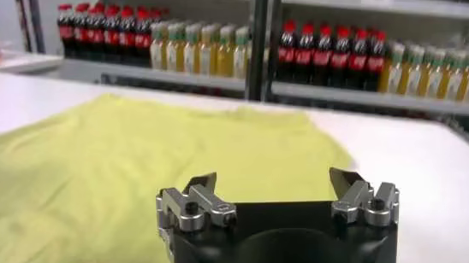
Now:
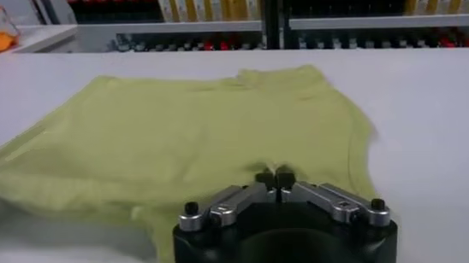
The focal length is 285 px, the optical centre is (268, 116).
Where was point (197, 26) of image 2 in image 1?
[183, 78]
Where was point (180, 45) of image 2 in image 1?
hidden
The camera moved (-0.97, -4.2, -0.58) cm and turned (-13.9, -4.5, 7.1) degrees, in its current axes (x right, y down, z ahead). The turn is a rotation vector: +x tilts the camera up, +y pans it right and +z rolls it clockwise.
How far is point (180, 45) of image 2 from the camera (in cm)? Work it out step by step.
Same point in image 1: hidden, so can't triangulate
Depth ≈ 137.8 cm
